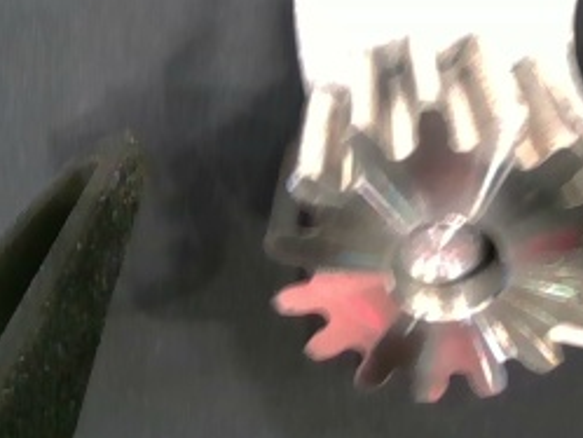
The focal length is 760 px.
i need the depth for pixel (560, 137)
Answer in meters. I'd estimate 0.093 m.
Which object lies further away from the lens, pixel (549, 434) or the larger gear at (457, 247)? Pixel (549, 434) is the farther one.
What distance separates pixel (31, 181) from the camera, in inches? Its depth is about 5.9 in.
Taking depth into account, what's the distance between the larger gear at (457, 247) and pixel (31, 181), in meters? Roughly 0.086 m in a straight line.
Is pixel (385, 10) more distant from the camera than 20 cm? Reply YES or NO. NO.
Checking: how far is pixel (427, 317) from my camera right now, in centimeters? I'd estimate 10.6 cm.
